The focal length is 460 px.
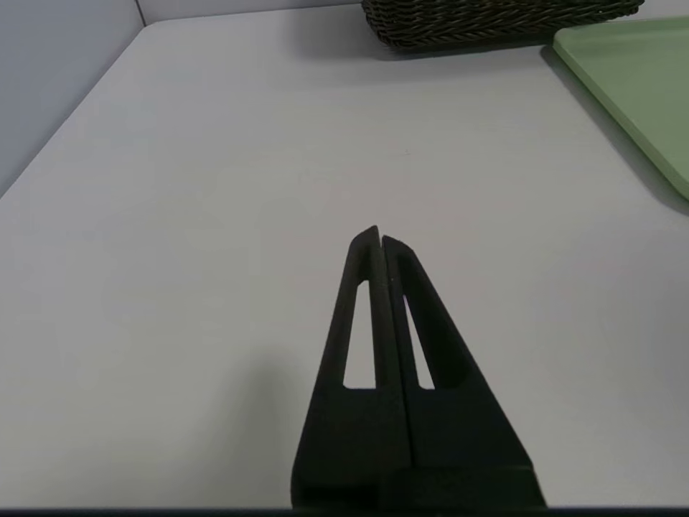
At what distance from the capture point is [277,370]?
0.203 metres

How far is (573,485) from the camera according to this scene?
160mm

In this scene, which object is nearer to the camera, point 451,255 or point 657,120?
point 451,255

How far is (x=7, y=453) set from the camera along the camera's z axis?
0.184 meters

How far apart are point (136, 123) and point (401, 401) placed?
381mm

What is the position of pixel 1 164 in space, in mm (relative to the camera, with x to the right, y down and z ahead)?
(-245, -67, 326)

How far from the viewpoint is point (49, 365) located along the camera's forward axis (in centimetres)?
21.4

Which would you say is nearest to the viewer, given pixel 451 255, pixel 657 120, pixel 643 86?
pixel 451 255

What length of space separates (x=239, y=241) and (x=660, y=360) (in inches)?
8.36

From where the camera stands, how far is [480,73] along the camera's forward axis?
0.396m

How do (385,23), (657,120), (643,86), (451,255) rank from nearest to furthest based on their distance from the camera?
(451,255)
(657,120)
(643,86)
(385,23)

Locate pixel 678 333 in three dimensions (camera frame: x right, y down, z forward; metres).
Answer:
(0.146, 0.033, 0.200)

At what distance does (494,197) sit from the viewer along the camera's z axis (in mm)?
276

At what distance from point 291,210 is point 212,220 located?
1.91 inches

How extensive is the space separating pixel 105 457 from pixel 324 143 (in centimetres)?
23.7

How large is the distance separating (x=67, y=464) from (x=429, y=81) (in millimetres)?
363

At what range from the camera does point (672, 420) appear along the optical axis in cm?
17.4

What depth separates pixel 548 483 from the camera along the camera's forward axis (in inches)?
6.33

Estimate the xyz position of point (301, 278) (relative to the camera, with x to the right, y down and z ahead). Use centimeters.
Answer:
(-2.2, 1.1, 24.1)

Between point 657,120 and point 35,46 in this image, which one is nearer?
point 657,120

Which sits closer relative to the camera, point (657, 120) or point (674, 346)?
point (674, 346)

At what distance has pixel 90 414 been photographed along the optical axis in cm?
19.4

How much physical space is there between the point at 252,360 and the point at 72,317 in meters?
0.103
